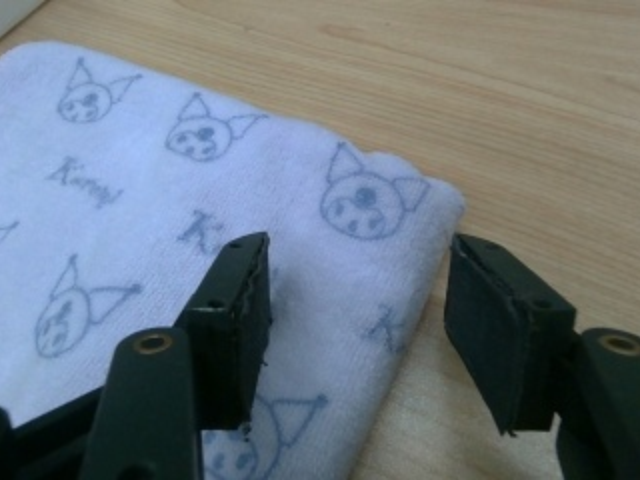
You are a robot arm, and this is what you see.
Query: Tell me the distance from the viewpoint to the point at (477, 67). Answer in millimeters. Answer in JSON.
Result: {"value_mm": 167}
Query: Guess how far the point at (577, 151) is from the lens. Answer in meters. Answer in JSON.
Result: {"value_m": 0.141}
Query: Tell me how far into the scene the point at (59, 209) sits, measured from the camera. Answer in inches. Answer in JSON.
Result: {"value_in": 4.9}
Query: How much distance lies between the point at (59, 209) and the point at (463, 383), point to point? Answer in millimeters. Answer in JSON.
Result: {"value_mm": 121}
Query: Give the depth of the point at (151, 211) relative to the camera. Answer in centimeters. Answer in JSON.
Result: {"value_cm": 11.7}
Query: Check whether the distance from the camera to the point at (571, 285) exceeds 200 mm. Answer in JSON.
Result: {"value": false}
